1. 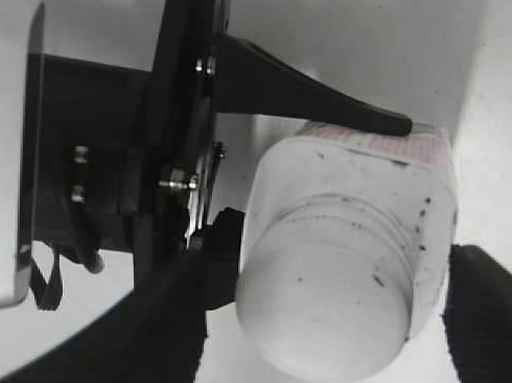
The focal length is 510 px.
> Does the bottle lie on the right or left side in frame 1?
right
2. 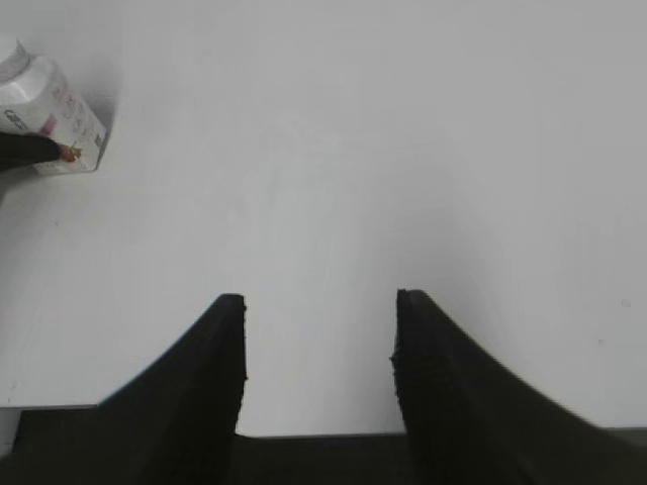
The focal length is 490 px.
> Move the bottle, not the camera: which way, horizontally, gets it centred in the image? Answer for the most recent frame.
right
